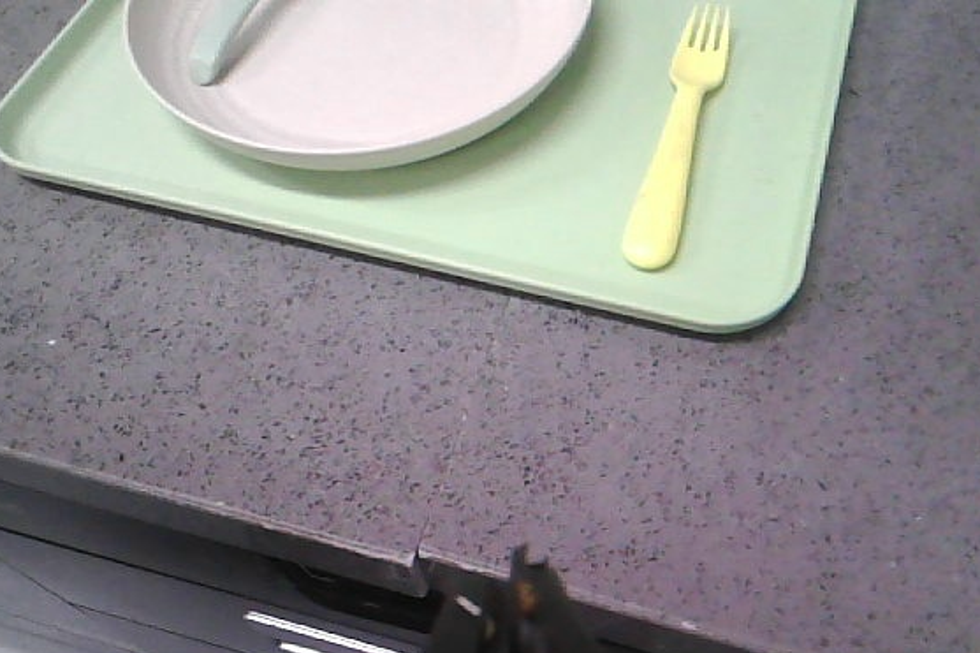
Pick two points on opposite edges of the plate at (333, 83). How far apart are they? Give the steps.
Actual span ~ 18.0 cm
Edge pixels: (148, 85), (546, 85)
Span in the image = 546 - 148 = 398 px
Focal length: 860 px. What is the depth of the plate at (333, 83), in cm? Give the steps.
Distance from the camera = focal length * actual span / span in the image = 860 * 18.0 / 398 = 38.9 cm
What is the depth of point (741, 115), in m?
0.402
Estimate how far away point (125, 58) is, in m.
0.442
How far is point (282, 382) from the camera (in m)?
0.345
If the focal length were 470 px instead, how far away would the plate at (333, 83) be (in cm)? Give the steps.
Distance from the camera = focal length * actual span / span in the image = 470 * 18.0 / 398 = 21.3 cm
